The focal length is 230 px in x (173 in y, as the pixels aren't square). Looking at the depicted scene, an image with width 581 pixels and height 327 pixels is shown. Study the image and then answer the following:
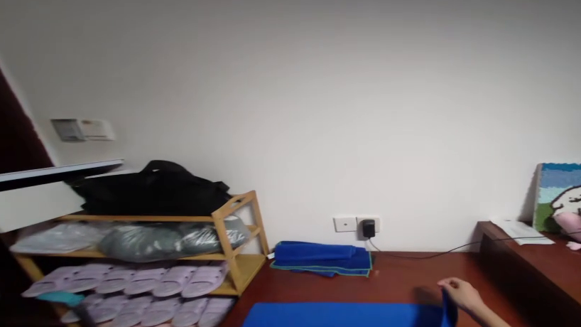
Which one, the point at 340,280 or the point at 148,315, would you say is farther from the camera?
the point at 148,315

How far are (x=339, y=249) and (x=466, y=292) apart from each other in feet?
1.510

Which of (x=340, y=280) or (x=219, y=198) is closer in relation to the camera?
(x=340, y=280)

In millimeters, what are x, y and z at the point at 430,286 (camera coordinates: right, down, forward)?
(425, 506, 576)

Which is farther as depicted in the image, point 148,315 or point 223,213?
point 148,315

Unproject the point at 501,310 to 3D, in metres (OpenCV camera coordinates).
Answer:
(0.541, 0.509, 0.430)

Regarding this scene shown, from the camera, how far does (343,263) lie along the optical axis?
2.475ft

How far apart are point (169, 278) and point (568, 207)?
54.40 inches

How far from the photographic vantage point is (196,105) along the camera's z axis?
1.221 meters

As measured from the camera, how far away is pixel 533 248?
49.8 centimetres

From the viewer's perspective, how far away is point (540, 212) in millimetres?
565

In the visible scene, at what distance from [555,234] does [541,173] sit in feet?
0.899

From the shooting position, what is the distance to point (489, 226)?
0.641m

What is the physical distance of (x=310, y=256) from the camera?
2.653 ft

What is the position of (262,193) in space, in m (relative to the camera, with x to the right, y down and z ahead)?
(-0.118, 0.187, 1.098)

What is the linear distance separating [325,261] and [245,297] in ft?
0.923

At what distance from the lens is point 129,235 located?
0.783 meters

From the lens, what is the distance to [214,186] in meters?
0.861

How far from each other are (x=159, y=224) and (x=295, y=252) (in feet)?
1.483

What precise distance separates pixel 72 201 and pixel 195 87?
2.480 feet

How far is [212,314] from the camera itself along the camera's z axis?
821mm
